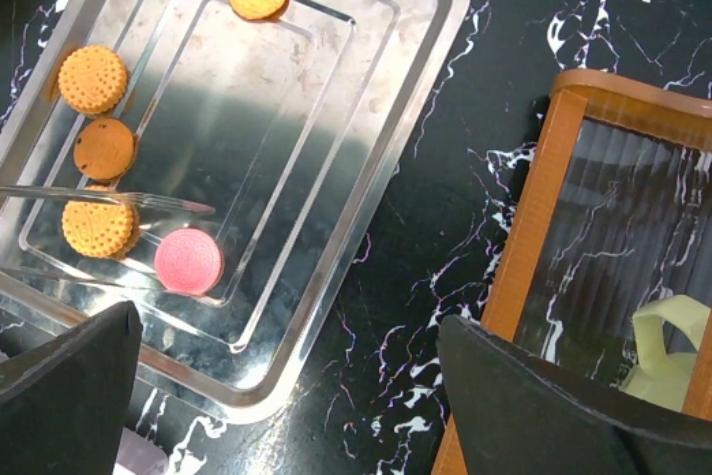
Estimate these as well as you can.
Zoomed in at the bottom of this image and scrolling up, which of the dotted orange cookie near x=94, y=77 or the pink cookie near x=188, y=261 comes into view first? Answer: The pink cookie
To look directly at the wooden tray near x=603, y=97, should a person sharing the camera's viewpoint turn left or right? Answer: Right
